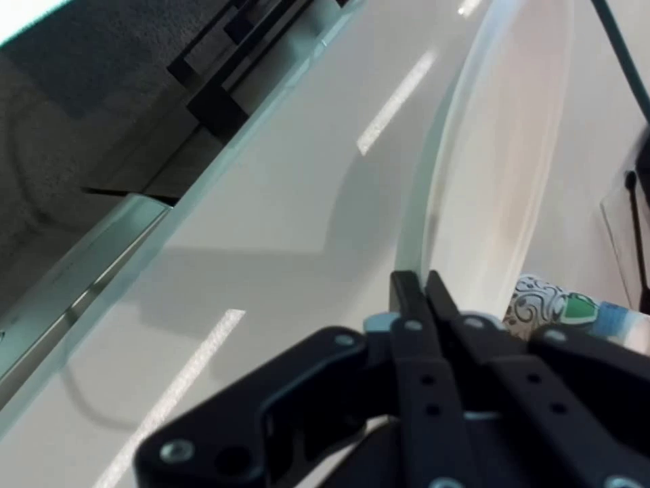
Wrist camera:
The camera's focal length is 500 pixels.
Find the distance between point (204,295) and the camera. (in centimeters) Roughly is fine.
33
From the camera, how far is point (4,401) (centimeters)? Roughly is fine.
30
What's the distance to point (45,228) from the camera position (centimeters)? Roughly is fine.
106
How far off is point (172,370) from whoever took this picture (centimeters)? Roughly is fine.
32
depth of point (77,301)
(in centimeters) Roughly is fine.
34
